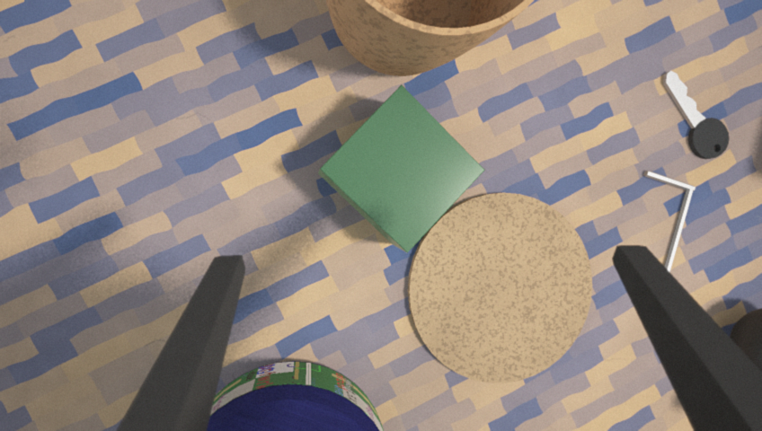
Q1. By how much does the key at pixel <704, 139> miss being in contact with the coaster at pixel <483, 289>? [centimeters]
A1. 7.4

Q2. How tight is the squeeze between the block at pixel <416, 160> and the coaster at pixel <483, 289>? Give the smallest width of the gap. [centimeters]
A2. 0.8

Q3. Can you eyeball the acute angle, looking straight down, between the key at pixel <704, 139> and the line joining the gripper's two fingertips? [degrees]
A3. 64

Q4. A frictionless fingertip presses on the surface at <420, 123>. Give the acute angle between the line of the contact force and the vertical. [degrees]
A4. 0

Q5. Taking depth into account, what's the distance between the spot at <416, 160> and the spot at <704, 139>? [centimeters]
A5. 15.5

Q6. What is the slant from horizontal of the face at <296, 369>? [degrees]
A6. 90

